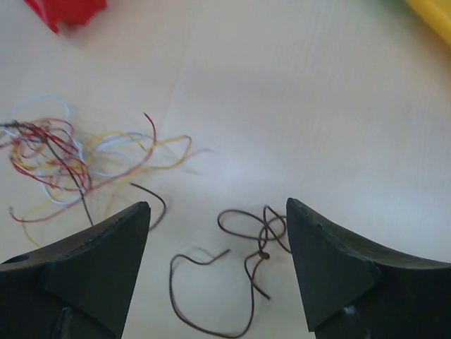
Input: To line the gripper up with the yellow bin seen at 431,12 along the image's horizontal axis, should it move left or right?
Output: right
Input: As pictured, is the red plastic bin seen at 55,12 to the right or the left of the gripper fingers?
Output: left
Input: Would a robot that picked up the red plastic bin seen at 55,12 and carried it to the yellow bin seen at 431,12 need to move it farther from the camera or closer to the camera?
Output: closer
